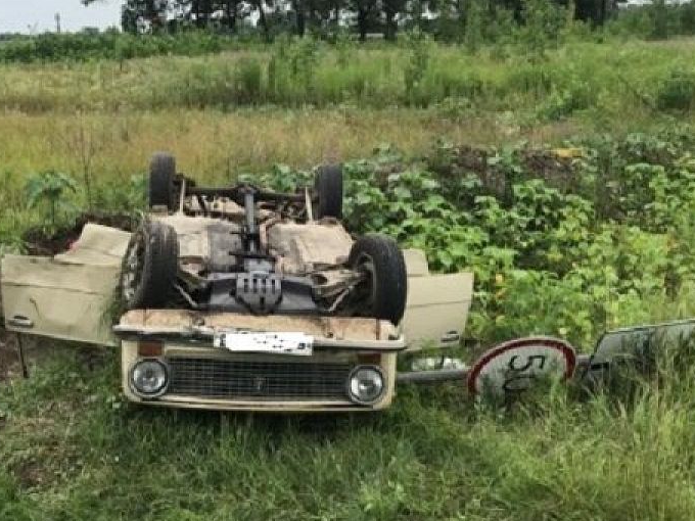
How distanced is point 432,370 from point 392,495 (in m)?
1.18

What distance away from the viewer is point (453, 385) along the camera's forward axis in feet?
17.3

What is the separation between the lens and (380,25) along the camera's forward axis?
6723 cm

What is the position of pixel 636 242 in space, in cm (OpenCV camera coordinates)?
(206, -13, 717)

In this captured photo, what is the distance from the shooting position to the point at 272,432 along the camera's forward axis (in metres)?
4.63

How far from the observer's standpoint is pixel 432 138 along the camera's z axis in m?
12.5

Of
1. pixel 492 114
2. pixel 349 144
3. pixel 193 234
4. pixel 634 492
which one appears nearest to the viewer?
pixel 634 492

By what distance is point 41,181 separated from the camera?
7.66 meters

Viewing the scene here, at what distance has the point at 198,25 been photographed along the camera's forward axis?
67.2 metres

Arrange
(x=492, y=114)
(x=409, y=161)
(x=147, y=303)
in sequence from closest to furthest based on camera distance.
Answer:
1. (x=147, y=303)
2. (x=409, y=161)
3. (x=492, y=114)

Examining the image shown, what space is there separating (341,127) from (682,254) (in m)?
7.23

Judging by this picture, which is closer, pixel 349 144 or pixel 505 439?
pixel 505 439

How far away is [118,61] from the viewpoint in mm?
32131

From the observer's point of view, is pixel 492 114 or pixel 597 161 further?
pixel 492 114

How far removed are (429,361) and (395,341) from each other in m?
0.94

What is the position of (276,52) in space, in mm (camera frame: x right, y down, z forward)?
(-1438, -4191, 19716)

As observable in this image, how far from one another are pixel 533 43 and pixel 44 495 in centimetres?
1848

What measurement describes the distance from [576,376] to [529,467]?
1.14 meters

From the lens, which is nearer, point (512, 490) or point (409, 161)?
point (512, 490)

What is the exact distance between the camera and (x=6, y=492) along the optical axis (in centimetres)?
397

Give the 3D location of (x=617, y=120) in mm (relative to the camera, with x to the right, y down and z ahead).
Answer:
(3846, -2006, 14334)

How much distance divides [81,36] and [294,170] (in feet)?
119

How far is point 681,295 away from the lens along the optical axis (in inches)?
245
